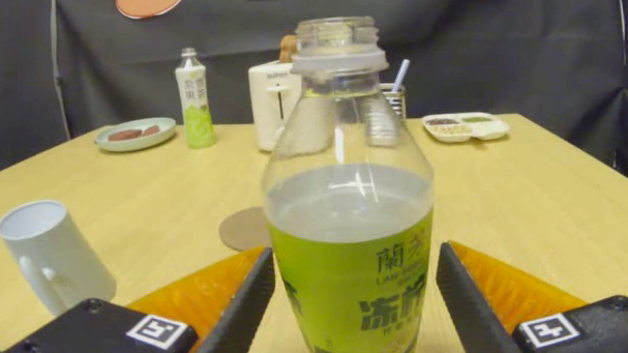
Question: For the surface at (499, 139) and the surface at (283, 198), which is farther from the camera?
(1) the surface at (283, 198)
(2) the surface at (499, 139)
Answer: (2)

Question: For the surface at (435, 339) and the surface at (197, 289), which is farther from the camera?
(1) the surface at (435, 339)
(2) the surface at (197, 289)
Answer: (1)

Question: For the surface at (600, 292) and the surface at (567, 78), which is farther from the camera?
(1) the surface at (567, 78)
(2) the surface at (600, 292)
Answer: (1)

